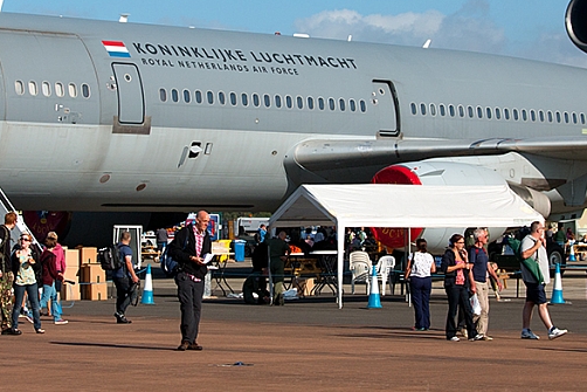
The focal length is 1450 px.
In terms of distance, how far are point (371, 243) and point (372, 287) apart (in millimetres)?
8122

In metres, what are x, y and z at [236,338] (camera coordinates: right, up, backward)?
(-0.73, -1.82, -18.54)

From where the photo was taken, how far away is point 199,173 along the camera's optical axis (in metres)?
31.0

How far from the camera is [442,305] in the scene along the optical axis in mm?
26908

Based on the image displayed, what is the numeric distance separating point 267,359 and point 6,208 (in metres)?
12.1

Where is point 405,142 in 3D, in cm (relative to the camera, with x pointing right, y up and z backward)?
(256, 124, -3331)

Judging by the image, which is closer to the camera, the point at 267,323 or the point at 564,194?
the point at 267,323

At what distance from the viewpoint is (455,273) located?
61.3 ft

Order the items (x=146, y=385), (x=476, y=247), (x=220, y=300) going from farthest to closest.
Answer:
1. (x=220, y=300)
2. (x=476, y=247)
3. (x=146, y=385)

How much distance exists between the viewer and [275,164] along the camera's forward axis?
106 ft

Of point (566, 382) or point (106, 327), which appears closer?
point (566, 382)

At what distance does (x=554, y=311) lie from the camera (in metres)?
25.4

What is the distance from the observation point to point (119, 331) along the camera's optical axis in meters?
19.5

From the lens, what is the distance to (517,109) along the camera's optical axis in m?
37.0

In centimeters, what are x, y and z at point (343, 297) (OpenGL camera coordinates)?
(99, -204, -2923)

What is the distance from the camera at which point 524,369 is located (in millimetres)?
14496

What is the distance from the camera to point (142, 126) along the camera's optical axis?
95.6ft

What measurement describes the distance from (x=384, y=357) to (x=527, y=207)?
1383 centimetres

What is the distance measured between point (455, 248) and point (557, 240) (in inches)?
1039

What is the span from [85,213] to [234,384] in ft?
73.1

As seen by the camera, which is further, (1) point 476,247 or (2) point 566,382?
(1) point 476,247

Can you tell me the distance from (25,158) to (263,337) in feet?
35.0

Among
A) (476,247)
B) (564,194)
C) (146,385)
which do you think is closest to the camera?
(146,385)
